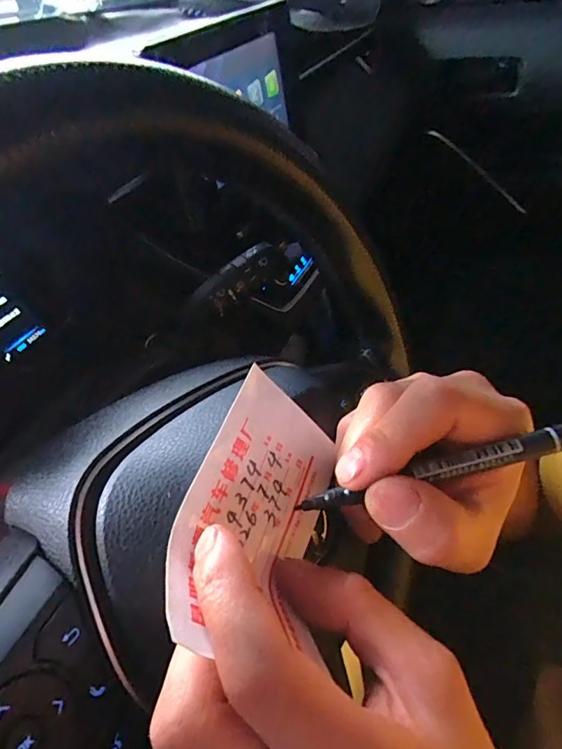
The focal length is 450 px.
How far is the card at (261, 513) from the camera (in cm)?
16.5
